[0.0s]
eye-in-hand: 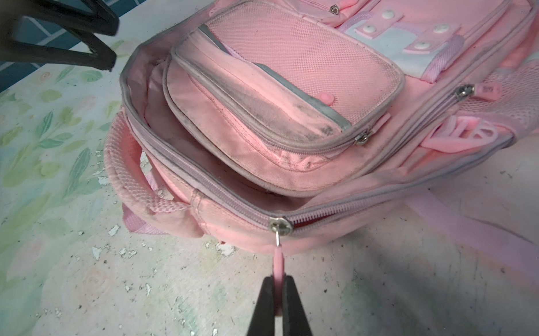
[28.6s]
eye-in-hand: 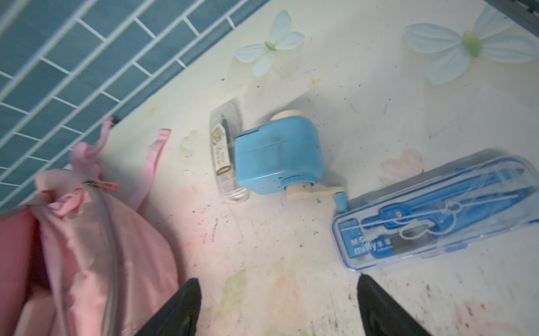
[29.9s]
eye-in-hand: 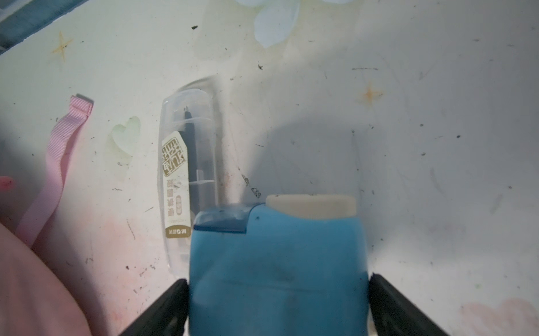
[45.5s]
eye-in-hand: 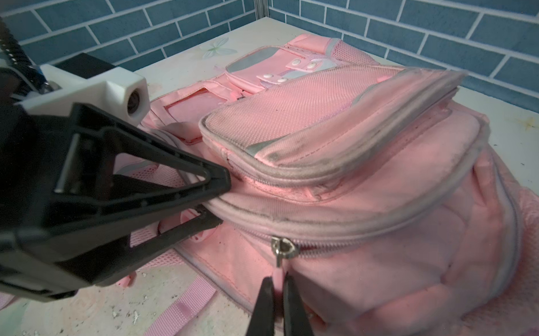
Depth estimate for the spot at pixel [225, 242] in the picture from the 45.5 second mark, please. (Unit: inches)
5.2
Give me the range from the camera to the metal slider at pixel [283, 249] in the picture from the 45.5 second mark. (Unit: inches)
3.5
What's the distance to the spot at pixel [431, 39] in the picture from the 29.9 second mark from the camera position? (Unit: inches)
5.1
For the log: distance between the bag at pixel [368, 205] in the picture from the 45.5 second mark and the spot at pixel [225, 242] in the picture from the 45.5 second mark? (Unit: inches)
3.6
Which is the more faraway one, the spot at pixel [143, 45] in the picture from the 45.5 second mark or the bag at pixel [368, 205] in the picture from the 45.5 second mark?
spot at pixel [143, 45] in the picture from the 45.5 second mark
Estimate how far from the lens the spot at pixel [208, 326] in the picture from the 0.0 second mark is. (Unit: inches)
6.4
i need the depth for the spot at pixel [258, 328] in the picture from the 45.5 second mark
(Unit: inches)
2.5
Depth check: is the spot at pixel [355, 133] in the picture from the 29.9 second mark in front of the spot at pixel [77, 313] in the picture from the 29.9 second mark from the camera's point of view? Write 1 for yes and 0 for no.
1
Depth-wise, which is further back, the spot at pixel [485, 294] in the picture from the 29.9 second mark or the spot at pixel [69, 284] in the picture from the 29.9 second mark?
spot at pixel [69, 284] in the picture from the 29.9 second mark
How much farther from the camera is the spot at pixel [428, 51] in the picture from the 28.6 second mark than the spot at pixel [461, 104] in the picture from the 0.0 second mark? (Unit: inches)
2.8
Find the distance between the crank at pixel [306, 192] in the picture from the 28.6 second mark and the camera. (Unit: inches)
7.3
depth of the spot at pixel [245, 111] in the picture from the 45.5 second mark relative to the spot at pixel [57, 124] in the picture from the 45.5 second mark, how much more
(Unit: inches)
2.5
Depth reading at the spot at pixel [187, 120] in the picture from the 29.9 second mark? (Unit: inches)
5.9
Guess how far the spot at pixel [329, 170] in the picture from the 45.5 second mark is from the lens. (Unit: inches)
3.9
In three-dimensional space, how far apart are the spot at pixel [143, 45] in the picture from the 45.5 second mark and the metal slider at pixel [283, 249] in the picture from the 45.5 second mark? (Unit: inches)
25.3
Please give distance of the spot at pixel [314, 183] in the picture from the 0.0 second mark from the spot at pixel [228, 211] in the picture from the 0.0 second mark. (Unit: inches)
2.3
